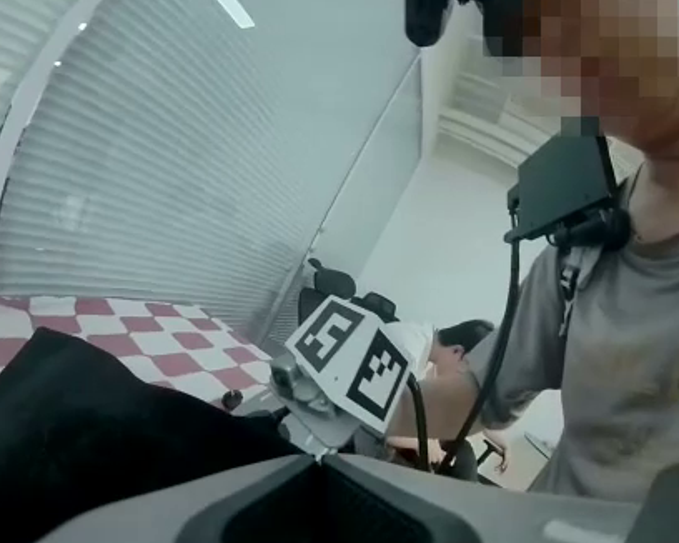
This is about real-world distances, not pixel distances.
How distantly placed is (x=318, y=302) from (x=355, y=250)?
2.611 feet

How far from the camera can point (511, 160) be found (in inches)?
75.22

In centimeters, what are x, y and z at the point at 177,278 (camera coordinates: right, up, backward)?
(-42.5, -0.4, -59.1)

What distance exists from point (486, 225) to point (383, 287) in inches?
42.54

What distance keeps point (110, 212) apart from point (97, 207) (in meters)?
0.03

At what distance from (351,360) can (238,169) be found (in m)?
0.65

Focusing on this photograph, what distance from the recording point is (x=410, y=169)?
2022 millimetres

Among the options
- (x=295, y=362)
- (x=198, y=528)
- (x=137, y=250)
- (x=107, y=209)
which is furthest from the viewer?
(x=137, y=250)

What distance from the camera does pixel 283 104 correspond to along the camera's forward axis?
665mm

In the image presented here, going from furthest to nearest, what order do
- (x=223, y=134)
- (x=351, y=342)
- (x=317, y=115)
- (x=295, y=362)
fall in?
(x=317, y=115) > (x=223, y=134) > (x=295, y=362) > (x=351, y=342)

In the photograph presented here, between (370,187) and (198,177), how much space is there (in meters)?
1.09

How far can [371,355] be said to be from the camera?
0.15m

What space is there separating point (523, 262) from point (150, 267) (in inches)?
99.91

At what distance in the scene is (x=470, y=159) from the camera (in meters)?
2.27

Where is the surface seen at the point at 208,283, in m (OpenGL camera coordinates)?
(-0.393, -0.026, -0.704)

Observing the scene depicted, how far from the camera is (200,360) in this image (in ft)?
1.34

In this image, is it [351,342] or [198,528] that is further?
[351,342]

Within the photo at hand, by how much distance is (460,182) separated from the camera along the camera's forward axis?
224.0 cm

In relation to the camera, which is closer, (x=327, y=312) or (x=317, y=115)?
(x=327, y=312)

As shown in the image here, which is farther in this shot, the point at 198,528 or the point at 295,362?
the point at 295,362

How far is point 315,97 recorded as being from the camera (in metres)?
0.76

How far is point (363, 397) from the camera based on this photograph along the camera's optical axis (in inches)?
5.66

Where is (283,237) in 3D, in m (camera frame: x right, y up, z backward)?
(-0.210, 0.135, -0.961)
